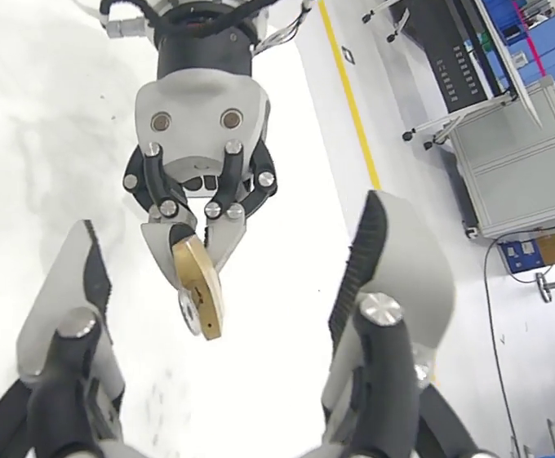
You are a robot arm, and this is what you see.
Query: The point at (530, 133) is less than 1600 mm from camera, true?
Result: nope
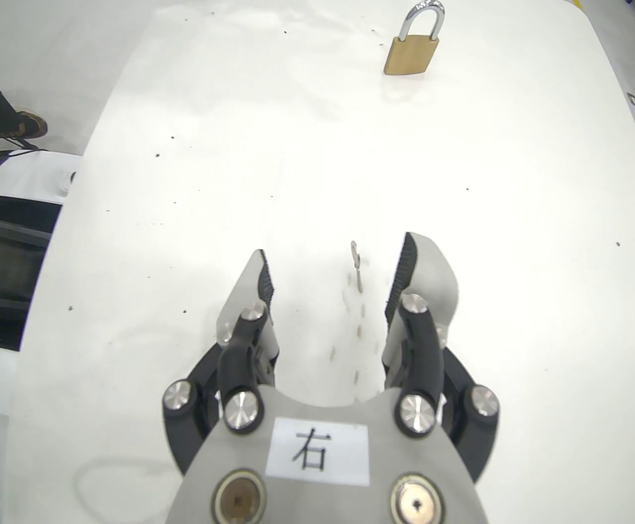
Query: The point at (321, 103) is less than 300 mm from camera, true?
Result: yep
